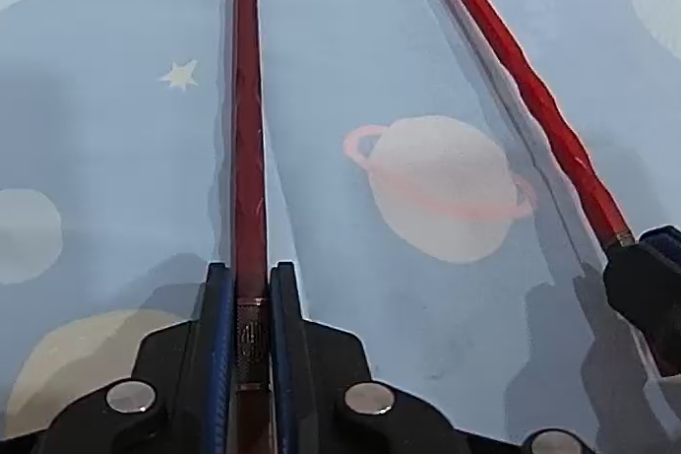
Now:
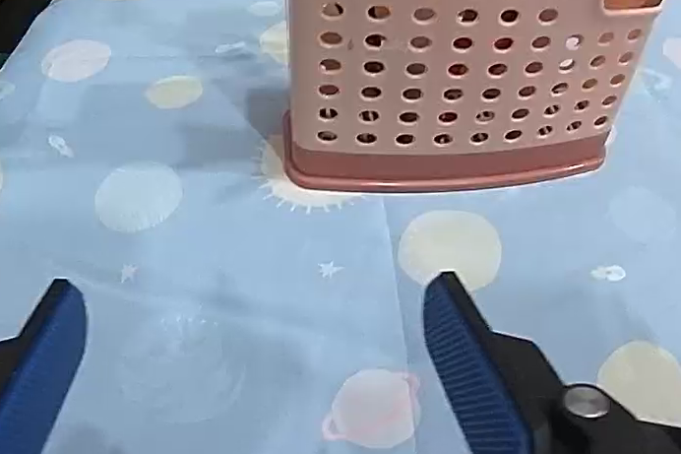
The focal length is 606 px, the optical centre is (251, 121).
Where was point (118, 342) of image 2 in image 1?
out of view
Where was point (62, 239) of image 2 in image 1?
out of view
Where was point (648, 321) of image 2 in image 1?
out of view
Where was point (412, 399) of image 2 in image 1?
out of view
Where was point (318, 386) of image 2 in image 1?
out of view
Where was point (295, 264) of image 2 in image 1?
out of view
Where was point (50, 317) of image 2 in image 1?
on the gripper
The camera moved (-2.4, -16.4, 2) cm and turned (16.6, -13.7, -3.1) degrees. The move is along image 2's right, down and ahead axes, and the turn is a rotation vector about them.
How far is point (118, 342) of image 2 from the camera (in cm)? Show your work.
Same point in image 1: out of view, so can't triangulate
Depth ≈ 25.1 cm
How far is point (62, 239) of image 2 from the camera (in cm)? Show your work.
Same point in image 1: out of view, so can't triangulate
Depth ≈ 29.3 cm
